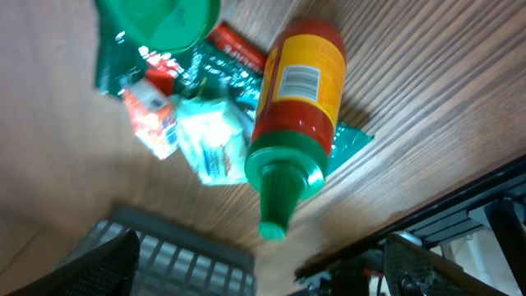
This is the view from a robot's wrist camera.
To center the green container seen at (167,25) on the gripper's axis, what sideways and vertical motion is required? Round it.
Left 6 centimeters / up 7 centimeters.
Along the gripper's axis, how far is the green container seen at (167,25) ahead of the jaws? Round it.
About 11 centimeters.
